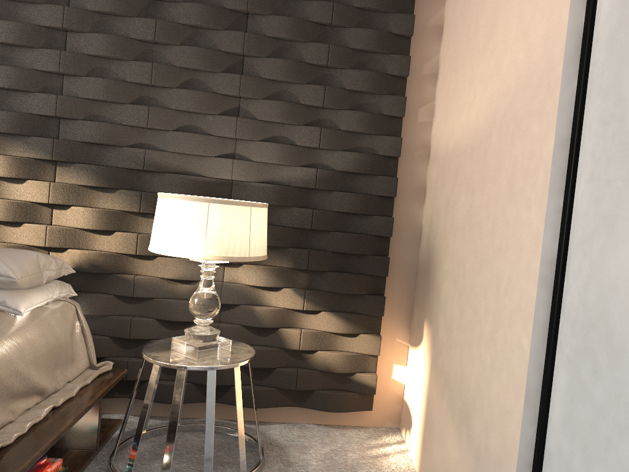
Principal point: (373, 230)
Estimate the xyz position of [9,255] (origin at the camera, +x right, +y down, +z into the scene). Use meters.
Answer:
(-1.45, 0.10, 2.15)

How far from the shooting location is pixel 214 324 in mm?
2601

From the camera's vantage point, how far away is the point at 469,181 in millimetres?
2002

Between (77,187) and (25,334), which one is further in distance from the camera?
(77,187)

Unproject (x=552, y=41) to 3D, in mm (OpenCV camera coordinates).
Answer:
(458, -484, 1385)

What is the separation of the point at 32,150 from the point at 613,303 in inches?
98.9

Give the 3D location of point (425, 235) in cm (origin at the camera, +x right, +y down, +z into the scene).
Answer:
(25, 2, 267)

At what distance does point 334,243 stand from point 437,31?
1.20m

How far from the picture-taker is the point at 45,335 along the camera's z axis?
2.07m

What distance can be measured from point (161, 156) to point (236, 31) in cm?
69

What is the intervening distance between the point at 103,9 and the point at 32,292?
1292 millimetres

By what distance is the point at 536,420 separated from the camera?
1349 mm

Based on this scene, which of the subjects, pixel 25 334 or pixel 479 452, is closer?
pixel 479 452

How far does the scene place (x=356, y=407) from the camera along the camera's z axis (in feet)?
8.96

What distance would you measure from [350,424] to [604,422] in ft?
6.30

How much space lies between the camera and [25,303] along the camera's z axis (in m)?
2.07

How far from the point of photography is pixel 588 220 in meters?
1.22

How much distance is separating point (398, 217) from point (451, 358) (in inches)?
37.6

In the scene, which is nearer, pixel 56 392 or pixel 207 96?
pixel 56 392

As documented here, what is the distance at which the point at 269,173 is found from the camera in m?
2.63

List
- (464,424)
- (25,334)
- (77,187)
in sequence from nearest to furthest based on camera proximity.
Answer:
(464,424) < (25,334) < (77,187)

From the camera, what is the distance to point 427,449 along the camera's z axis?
7.29 feet

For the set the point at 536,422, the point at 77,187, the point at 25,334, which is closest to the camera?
the point at 536,422
